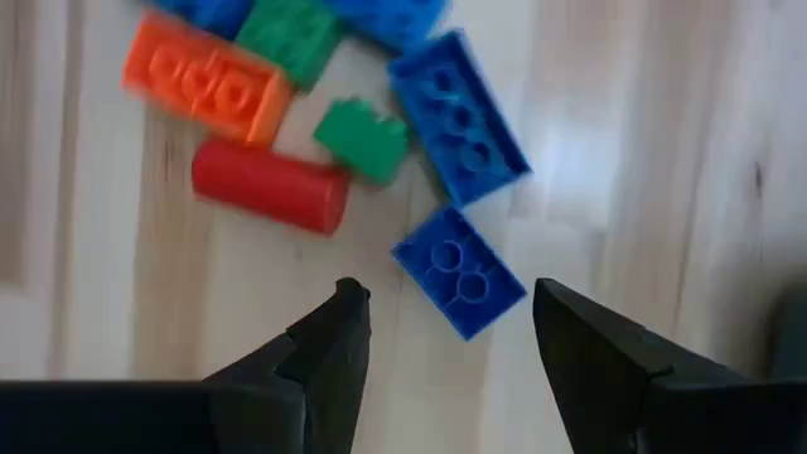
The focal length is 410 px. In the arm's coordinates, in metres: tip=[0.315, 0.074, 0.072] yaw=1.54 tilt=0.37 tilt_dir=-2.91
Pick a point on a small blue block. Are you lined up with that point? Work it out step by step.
Small blue block: pixel (457, 270)
Where the gripper would land: (452, 277)
Gap right in the picture: about 0.002 m
Gap up in the picture: about 0.003 m
Picture right, in the arm's axes = (cos(yaw), sin(yaw)) = (cos(1.54), sin(1.54)) = (0.031, 1.000)
Picture up, in the arm's axes = (-sin(yaw), cos(yaw)) = (-1.000, 0.031)
Move = gap right * picture right + gap up * picture up = 0.002 * (0.031, 1.000) + 0.003 * (-1.000, 0.031) = (-0.003, 0.002) m
Goal = tip + move = (0.315, 0.074) + (-0.003, 0.002) = (0.312, 0.076) m
Length of the move = sqrt((-0.003)^2 + 0.002^2) = 0.004 m
Lined up (within 0.02 m)? 0.004 < 0.02, so yes
